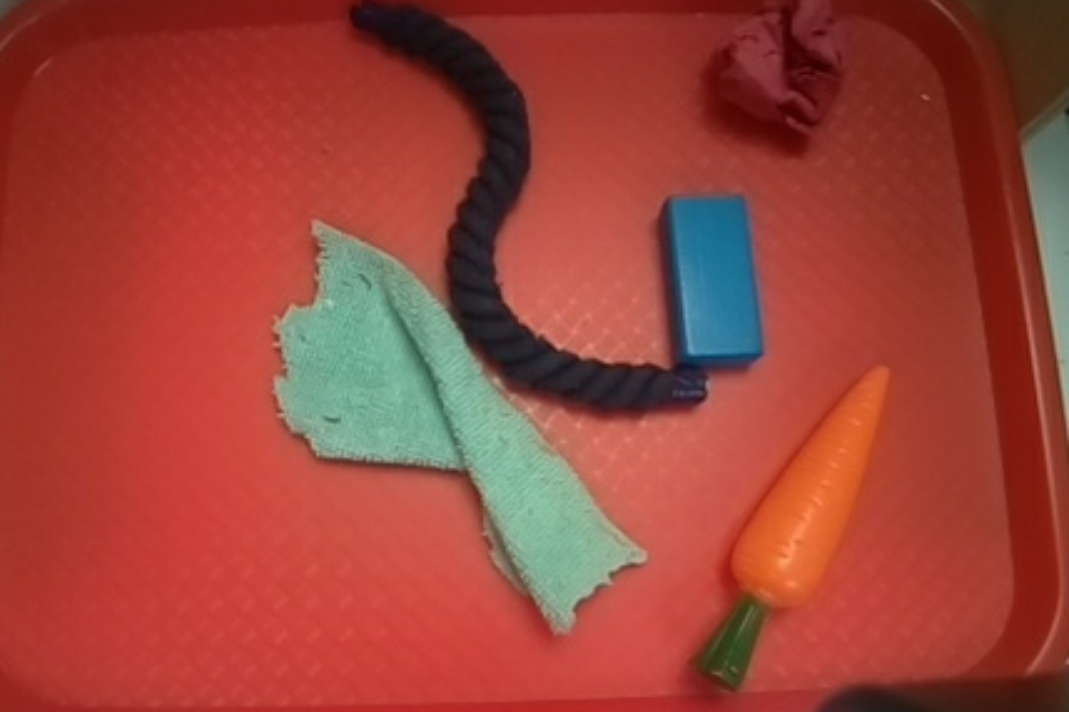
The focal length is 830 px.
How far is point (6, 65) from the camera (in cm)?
30.4
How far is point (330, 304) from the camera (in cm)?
29.7
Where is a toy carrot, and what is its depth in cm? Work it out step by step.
Pixel: (808, 514)
Edge pixels: (717, 683), (873, 372)
Span in pixels = √((873 - 717)² + (683 - 372)²) = 348 px
True span ≈ 12.5 cm
Distance from the camera = focal length × true span / span in pixels = 830 × 12.5 / 348 = 29.8 cm
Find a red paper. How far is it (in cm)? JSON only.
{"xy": [781, 60], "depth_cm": 28.5}
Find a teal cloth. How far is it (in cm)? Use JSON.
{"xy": [437, 407], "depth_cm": 29.3}
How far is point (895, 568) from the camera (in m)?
0.294
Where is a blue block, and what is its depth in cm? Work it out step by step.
Pixel: (713, 277)
Edge pixels: (706, 197), (721, 366)
Span in pixels = √((721 - 706)² + (366 - 197)²) = 170 px
True span ≈ 6.2 cm
Distance from the camera = focal length × true span / span in pixels = 830 × 6.2 / 170 = 30.3 cm
